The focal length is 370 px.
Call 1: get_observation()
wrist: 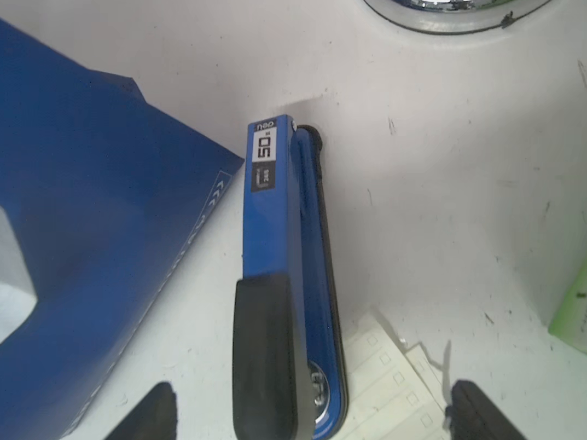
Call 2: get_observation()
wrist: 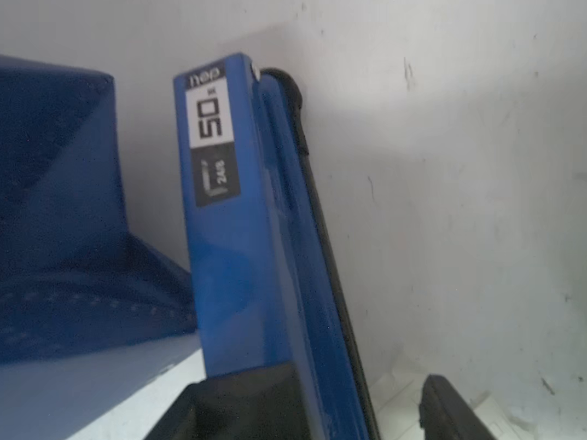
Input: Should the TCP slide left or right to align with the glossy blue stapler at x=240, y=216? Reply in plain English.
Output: Left!
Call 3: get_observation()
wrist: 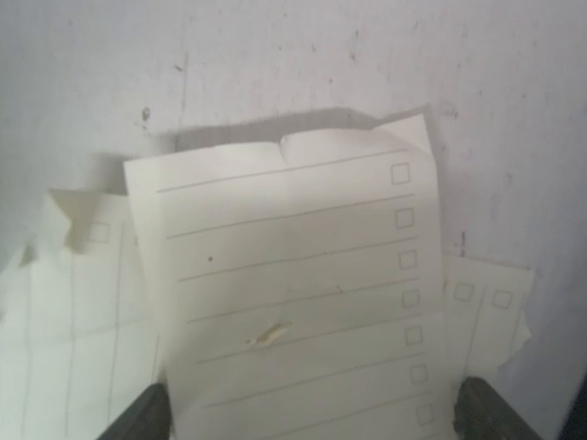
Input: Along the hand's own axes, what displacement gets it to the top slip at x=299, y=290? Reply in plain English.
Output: The fingertips need to go 0.2 centimetres left, 2.5 centimetres up and 1.0 centimetres forward.
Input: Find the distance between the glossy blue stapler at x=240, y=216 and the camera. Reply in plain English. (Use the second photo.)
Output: The camera is 9.5 centimetres from the glossy blue stapler at x=240, y=216.
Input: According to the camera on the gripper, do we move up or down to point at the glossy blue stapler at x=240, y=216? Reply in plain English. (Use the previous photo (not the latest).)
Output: The answer is up.
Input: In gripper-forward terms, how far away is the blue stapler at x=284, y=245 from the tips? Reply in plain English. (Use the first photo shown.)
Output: About 7.0 centimetres, forward only.
